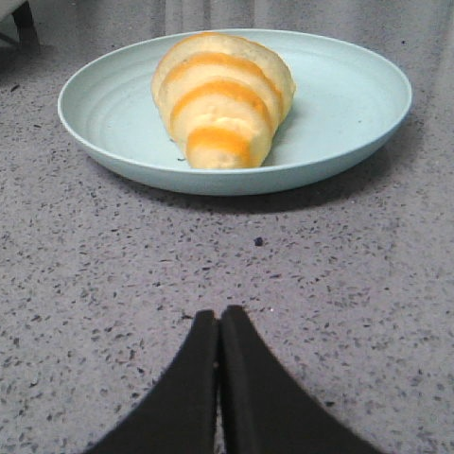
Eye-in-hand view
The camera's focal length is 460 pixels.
Measured at the fingertips, my distance to the bread near (x=220, y=98) is 0.146 meters.
Measured at the fingertips, my distance to the pale green plate near (x=341, y=104) is 0.221 meters.
